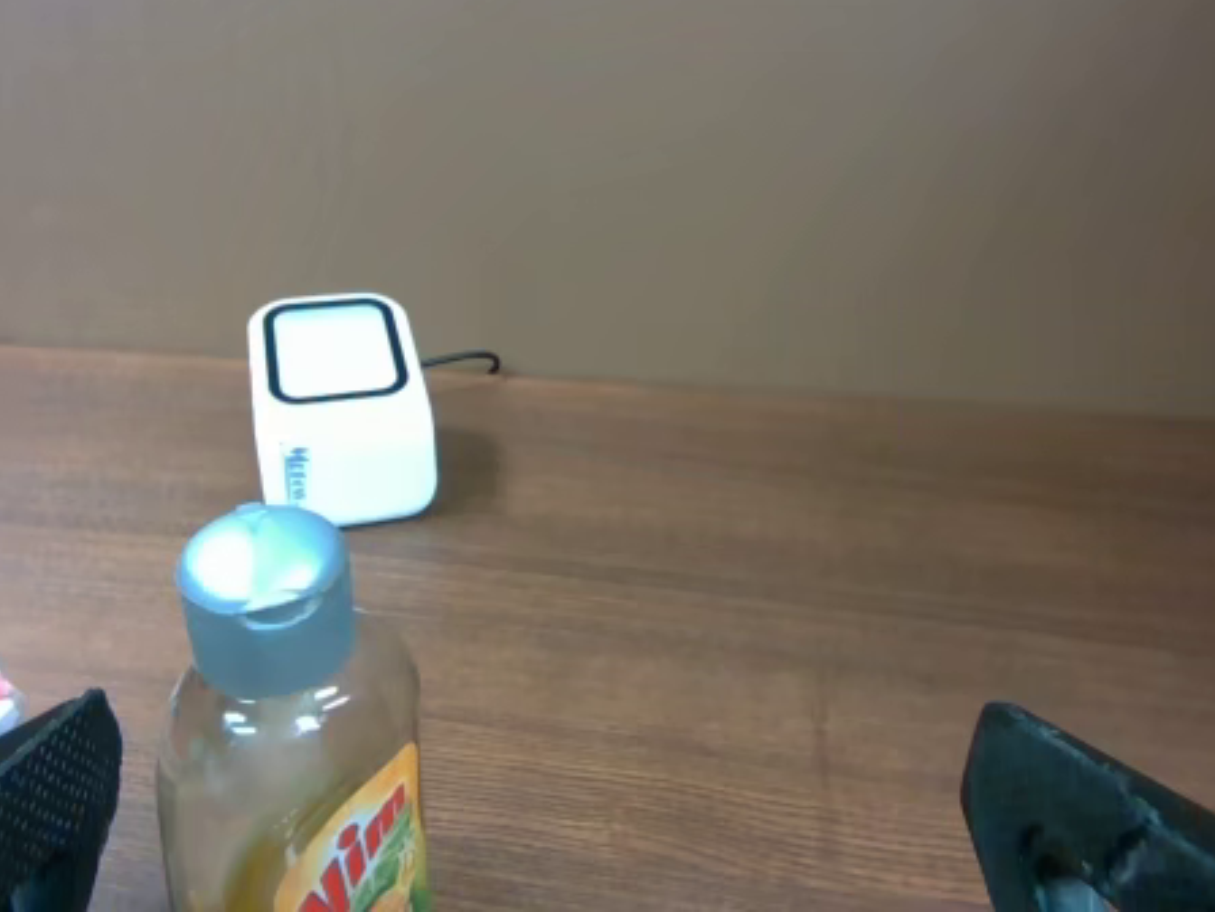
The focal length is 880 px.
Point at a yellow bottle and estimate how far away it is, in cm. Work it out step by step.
Pixel: (288, 753)
Edge pixels: (172, 708), (416, 708)
Span in the image = 416 - 172 = 244 px
True span ≈ 4.8 cm
Depth = focal length × true span / span in the image = 880 × 4.8 / 244 = 17.3 cm
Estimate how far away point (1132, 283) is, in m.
0.545
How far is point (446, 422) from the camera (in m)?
0.569
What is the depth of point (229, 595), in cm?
15.3
